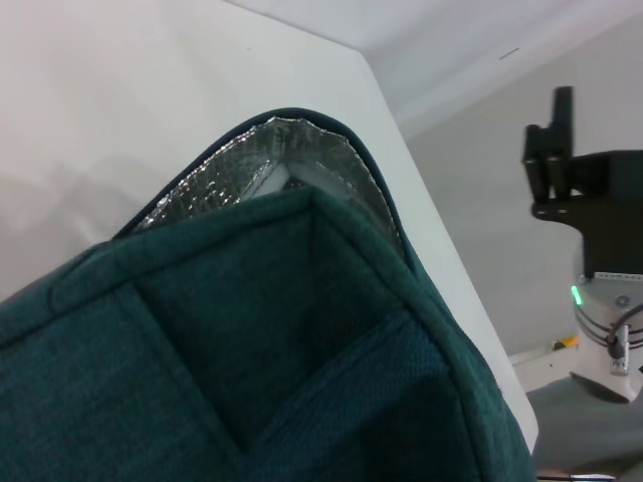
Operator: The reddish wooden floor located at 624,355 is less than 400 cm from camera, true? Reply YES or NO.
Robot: I'd need a view that shows the reddish wooden floor, and this one doesn't.
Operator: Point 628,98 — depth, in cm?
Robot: About 147.5 cm.
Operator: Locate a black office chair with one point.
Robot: I can't answer that: there isn't a black office chair in the photo.
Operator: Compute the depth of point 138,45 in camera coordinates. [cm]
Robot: Estimated at 43.0 cm.
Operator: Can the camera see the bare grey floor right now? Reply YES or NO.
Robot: YES
